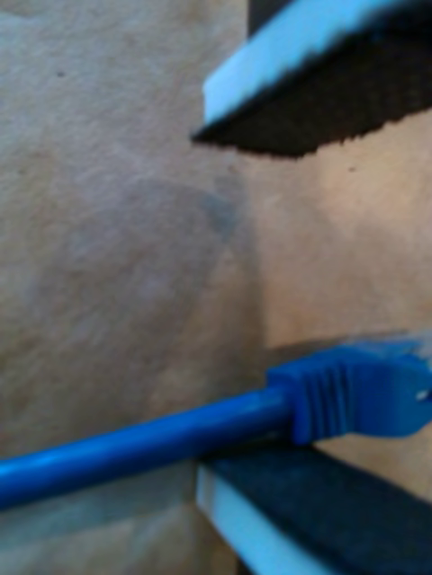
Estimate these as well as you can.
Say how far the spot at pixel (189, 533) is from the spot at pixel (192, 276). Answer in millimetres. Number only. 42
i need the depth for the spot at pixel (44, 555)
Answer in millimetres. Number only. 79
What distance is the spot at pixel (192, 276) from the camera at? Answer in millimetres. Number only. 98
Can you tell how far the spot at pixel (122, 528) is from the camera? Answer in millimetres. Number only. 84
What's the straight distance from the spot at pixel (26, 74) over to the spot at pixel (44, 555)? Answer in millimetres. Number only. 77
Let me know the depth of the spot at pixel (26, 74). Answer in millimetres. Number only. 94
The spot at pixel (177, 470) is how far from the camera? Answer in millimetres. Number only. 89
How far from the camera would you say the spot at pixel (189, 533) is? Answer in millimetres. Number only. 88
